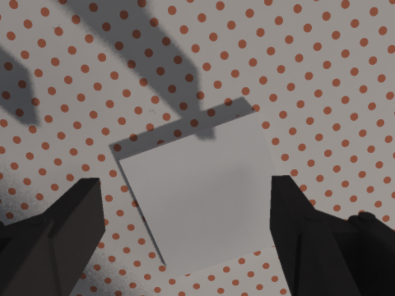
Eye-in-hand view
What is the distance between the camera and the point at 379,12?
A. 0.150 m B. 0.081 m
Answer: A.
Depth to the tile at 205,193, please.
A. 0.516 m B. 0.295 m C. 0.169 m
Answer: C.
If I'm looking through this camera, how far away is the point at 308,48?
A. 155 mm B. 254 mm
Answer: A.
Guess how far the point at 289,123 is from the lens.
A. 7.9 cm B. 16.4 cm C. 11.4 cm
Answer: B.
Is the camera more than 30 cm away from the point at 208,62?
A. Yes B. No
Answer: B.
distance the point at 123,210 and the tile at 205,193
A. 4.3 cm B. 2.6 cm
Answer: A.
